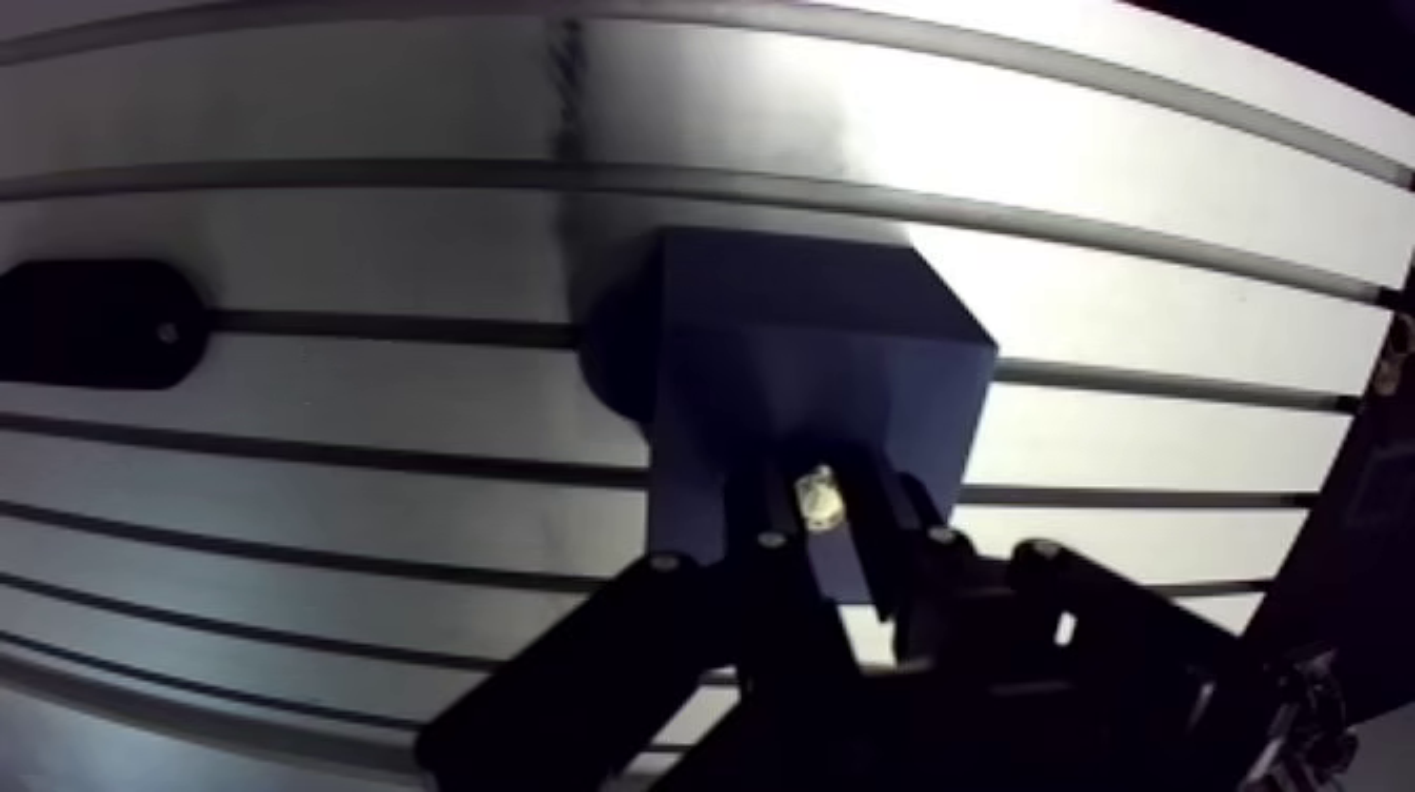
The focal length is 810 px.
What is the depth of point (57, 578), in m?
0.300
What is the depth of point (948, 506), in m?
0.186
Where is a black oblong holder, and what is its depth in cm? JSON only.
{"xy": [106, 321], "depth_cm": 22.3}
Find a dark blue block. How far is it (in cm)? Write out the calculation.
Position in the image: (822, 344)
Edge pixels: (653, 392), (979, 412)
Span in the image = √((979 - 653)² + (412 - 392)²) = 327 px
Real span ≈ 7.4 cm
Distance = focal length × real span / span in the image = 810 × 7.4 / 327 = 18.3 cm
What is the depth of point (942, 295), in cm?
19.2
